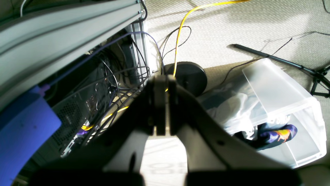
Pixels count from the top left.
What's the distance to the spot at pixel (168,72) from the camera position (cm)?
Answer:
71.8 cm
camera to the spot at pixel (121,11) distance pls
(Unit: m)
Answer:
0.335 m
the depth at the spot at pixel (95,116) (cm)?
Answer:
60.5 cm
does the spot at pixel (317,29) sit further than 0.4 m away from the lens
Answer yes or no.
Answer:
Yes
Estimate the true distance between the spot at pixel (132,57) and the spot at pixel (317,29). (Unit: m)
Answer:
0.764 m
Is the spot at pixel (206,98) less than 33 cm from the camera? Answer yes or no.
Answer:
No
